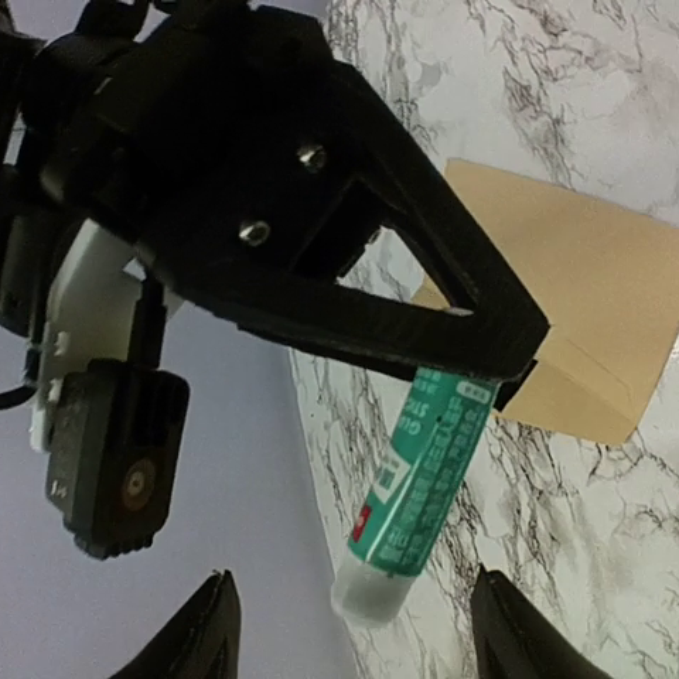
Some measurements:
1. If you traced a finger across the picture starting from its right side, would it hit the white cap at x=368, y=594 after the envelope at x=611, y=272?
yes
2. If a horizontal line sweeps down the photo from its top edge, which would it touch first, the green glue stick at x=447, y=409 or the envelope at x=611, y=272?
the envelope
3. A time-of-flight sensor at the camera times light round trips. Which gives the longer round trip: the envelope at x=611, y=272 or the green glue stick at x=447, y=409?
the envelope
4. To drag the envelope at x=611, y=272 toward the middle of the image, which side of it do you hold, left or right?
left
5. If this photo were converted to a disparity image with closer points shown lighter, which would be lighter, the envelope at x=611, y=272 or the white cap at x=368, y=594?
the white cap
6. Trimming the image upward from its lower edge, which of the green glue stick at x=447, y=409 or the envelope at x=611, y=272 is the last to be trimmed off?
the envelope
